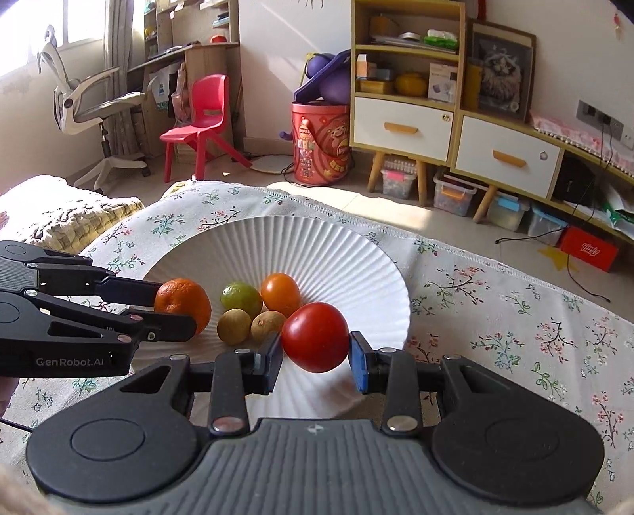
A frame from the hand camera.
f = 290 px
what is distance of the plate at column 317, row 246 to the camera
10.5 inches
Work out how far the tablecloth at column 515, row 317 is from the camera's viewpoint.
9.3 inches
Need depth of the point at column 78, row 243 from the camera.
12.8 inches
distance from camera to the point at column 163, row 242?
12.5 inches
